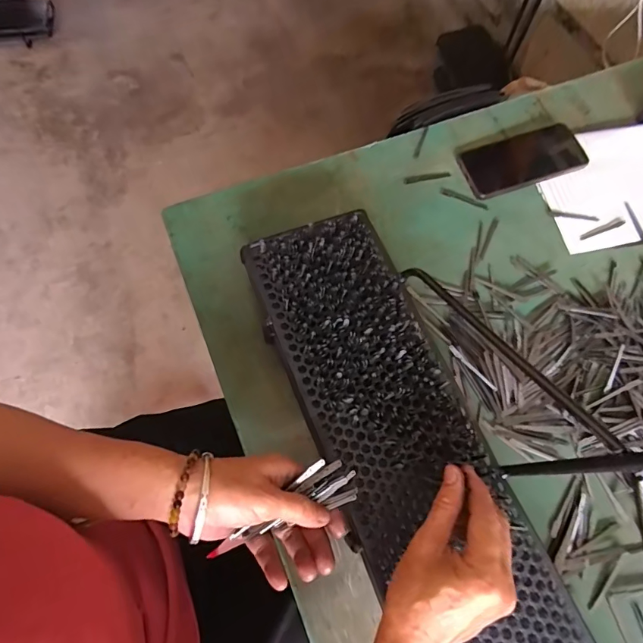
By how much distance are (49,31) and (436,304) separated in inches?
71.94

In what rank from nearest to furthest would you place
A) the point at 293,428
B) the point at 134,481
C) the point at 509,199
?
1. the point at 134,481
2. the point at 293,428
3. the point at 509,199

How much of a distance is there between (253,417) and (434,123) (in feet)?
1.561

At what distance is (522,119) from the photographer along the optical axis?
24.74 inches

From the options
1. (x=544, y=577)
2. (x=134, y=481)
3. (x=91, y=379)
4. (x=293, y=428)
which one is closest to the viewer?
(x=134, y=481)

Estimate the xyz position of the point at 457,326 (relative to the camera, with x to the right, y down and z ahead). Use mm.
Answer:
(159, 6, 497)

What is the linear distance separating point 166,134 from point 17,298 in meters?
0.682

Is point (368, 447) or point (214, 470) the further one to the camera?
point (368, 447)

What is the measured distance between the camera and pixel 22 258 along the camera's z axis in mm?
1216

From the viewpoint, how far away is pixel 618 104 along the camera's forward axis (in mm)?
628

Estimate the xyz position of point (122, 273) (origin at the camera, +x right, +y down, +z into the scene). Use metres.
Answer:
(-0.556, -0.134, 1.187)

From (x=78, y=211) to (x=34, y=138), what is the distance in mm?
344

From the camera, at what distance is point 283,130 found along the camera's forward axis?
1.485m

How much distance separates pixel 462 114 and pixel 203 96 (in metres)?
1.133

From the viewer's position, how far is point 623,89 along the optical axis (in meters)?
0.629

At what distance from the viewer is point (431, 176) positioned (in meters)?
0.579

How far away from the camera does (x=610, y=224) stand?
22.13 inches

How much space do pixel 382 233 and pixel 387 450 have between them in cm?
27.0

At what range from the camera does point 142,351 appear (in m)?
1.075

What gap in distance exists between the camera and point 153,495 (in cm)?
30.1

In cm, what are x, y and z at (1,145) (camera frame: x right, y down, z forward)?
(-102.1, -56.2, 135.5)

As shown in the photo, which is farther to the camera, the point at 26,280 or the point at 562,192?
the point at 26,280

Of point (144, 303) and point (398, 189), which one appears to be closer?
point (398, 189)
